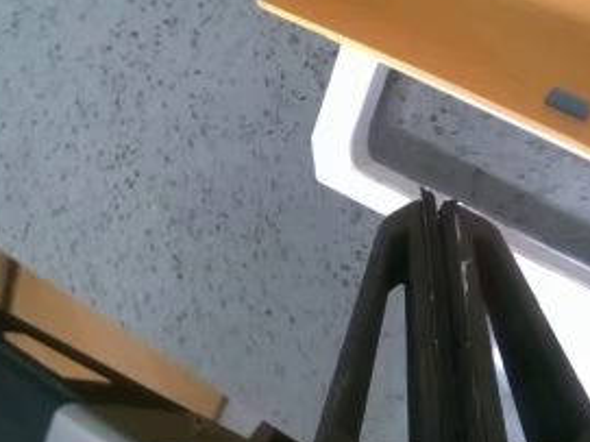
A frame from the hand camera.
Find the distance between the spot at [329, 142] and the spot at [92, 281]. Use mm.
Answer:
about 172 millimeters
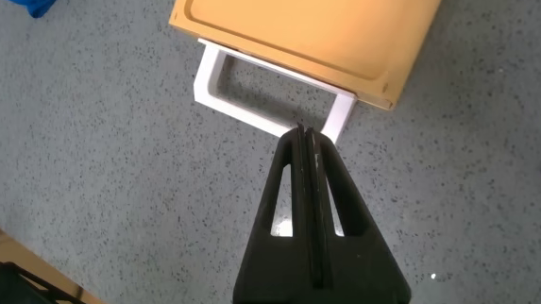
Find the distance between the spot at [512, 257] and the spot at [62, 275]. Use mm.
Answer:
about 585 millimeters
